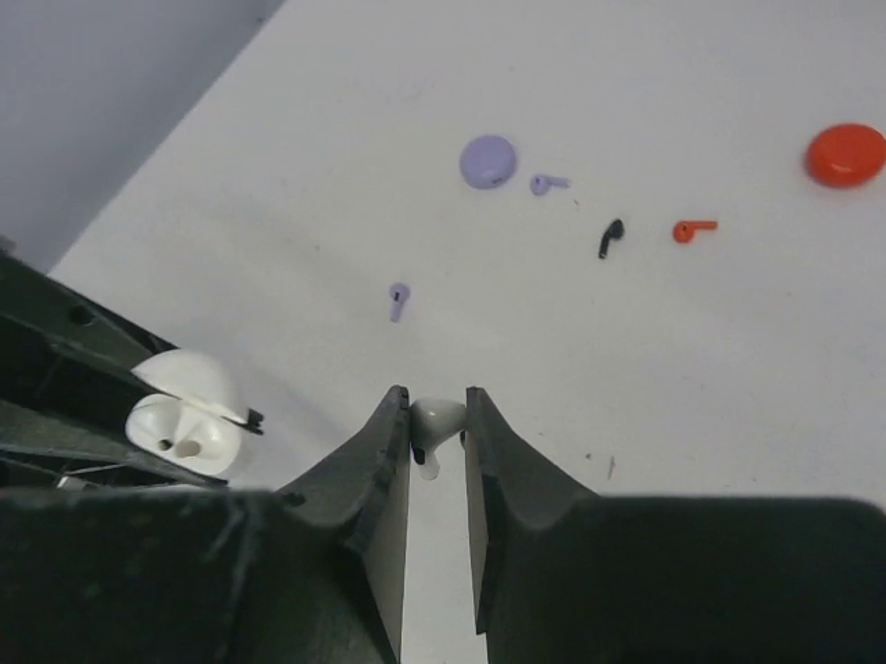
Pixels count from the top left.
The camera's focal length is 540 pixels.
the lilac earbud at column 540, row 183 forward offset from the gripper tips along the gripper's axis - 12.0 inches.
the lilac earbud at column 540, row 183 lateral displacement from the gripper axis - 3.2 inches to the right.
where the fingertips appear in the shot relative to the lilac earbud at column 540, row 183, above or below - Below.
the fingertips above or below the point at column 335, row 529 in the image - Above.
